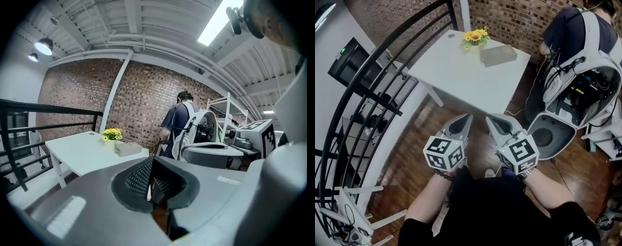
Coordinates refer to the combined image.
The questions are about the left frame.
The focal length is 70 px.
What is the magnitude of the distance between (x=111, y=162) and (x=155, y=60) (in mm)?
2047

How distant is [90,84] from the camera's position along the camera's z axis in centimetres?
135.6

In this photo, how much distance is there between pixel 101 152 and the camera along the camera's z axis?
1.561 ft

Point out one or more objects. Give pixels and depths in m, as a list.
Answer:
- box (128, 149): 0.570 m

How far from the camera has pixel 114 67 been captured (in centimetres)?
138.7

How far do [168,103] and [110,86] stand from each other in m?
1.344

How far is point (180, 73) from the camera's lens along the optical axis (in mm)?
1501

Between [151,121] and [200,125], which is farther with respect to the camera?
[151,121]

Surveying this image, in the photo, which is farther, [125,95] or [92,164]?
[125,95]

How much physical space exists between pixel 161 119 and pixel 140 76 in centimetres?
105.5

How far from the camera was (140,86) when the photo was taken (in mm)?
1453

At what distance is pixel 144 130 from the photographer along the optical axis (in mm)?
1488

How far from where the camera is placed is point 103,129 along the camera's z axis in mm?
1278

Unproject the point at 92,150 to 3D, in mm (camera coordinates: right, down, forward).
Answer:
(-479, 228, 443)

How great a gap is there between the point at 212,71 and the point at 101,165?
7.745 feet

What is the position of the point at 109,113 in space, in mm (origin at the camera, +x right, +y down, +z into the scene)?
(-945, -187, 1425)

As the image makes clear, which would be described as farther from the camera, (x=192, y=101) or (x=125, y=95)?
(x=125, y=95)

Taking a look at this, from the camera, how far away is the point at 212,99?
5.191 feet
